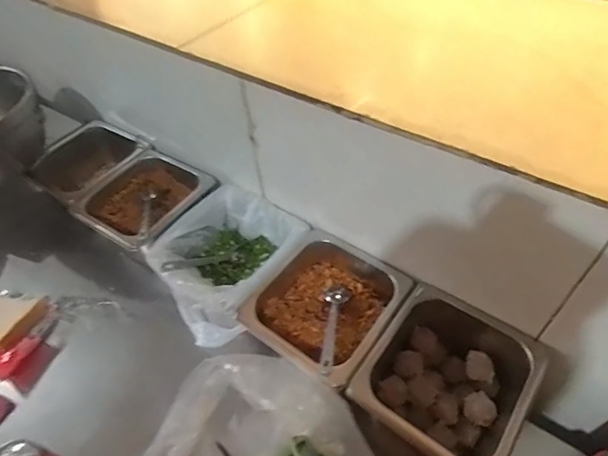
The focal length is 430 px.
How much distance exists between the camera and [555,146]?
1.293 ft

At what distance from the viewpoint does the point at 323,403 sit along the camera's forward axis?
1.376 feet

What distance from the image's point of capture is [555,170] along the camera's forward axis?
1.206 feet

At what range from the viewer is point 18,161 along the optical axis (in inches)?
26.19

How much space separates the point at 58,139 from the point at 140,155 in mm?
173

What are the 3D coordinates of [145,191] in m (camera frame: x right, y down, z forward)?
(-0.269, -0.062, 0.732)

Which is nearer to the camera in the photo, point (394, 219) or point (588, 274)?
point (588, 274)

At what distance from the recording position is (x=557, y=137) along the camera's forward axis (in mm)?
403

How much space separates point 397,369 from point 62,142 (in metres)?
0.692

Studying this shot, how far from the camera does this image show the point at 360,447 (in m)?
0.420

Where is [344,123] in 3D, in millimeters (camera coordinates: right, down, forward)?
(56, -144, 595)

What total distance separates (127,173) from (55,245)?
250 mm

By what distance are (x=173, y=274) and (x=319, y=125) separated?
28.0 centimetres

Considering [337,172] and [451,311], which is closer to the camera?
[451,311]

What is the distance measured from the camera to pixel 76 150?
31.67 inches

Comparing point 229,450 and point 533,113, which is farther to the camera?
point 229,450

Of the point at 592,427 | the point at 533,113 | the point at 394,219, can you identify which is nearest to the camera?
the point at 533,113

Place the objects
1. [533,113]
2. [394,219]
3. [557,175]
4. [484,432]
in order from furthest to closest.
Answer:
[394,219]
[484,432]
[533,113]
[557,175]

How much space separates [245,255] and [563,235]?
0.427 meters

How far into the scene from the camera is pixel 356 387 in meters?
0.463

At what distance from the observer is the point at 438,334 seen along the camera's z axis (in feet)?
1.797

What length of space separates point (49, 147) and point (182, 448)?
23.48 inches

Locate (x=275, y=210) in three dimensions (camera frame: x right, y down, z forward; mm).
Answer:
(-42, -26, 645)
